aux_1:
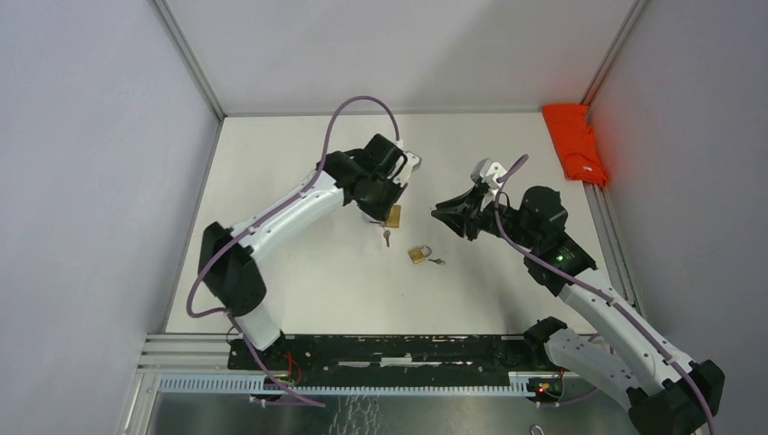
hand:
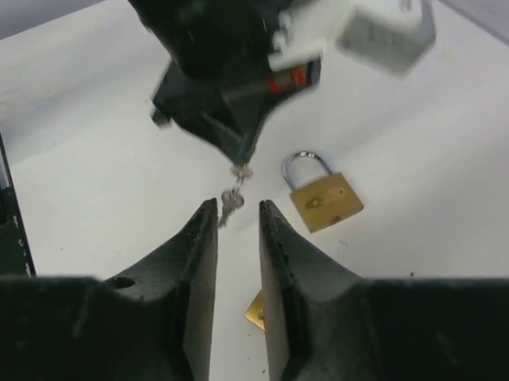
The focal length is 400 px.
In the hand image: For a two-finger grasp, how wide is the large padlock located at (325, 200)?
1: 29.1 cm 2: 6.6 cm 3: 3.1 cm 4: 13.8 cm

2

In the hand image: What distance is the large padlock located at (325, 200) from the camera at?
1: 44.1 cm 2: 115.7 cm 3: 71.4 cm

1

